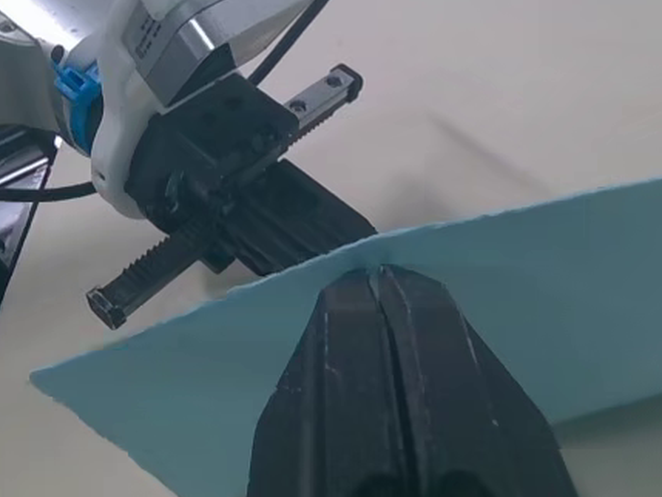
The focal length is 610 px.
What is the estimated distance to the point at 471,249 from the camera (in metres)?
0.095

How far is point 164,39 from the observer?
0.449 feet

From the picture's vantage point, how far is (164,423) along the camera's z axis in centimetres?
12.2

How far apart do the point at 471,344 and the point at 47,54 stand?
0.200 meters

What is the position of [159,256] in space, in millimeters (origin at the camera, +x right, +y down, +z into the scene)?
(-53, 2, 186)

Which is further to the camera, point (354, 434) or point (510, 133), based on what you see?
point (510, 133)

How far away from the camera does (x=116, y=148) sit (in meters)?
0.174

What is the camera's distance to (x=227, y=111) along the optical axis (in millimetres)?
173

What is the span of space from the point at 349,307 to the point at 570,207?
3.9 centimetres

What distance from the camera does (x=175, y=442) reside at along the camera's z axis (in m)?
0.127

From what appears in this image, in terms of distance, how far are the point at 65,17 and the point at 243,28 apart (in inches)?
4.45

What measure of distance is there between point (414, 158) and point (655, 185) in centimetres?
19.5

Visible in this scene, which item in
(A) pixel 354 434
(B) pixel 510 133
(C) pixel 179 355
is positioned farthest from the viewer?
(B) pixel 510 133

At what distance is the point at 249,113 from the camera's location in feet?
0.576

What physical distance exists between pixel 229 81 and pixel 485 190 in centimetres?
12.1

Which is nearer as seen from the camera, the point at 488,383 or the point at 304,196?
the point at 488,383

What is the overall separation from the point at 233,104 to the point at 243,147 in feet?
0.046

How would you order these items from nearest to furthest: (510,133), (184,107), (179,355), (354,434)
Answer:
(354,434), (179,355), (184,107), (510,133)

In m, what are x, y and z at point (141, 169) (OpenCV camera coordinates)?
(-0.057, -0.024, 0.179)

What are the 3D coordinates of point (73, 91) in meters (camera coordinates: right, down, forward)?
(-0.087, -0.053, 0.201)

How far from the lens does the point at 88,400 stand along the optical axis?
0.113 m

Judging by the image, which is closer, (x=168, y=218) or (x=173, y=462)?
(x=173, y=462)

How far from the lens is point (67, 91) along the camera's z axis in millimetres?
203
